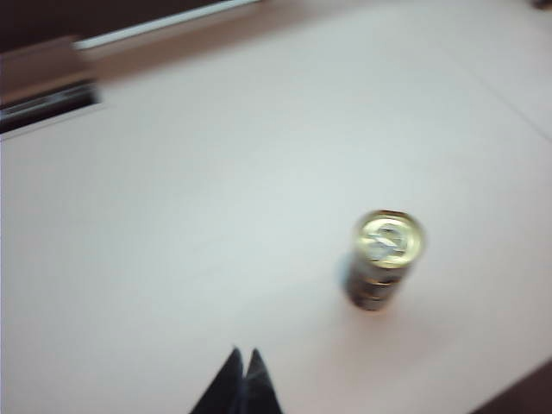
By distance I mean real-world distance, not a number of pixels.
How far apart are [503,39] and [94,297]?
0.715 meters

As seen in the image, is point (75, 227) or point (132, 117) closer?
point (75, 227)

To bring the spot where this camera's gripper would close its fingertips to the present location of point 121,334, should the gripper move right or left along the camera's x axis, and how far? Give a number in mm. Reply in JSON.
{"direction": "left", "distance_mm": 152}

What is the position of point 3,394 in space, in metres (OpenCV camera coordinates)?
(-0.260, 0.174, 0.362)

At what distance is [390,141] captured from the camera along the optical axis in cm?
53.0

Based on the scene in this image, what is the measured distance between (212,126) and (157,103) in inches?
4.02

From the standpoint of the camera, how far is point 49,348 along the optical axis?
386 mm

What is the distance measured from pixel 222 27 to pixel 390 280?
564 millimetres

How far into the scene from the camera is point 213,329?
39.2 centimetres

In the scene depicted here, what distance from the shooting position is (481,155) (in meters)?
0.510

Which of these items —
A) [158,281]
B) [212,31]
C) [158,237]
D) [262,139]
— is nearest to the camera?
[158,281]

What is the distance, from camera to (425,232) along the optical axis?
448 mm

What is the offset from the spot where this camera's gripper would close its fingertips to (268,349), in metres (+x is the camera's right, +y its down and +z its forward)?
(-0.005, 0.099, 0.284)

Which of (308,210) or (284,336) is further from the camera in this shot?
(308,210)

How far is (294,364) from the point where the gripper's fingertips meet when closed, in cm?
29.8

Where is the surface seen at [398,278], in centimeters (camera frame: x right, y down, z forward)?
(9.8, 6.0, 33.3)

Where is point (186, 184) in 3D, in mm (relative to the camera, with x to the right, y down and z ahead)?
(-123, -31, 500)

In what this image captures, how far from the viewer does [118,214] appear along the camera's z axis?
477 millimetres

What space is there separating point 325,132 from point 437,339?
0.979ft

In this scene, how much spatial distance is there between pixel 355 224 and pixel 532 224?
0.656 ft

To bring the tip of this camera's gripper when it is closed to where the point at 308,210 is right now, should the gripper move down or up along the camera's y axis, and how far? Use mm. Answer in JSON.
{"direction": "up", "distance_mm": 36}

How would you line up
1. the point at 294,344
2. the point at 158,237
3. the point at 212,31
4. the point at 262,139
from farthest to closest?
the point at 212,31
the point at 262,139
the point at 158,237
the point at 294,344

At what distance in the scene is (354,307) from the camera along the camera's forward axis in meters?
0.401

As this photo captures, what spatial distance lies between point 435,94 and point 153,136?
41.3cm

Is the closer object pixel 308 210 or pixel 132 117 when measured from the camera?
pixel 308 210

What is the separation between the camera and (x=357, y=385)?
0.358 m

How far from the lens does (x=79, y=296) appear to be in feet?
1.369
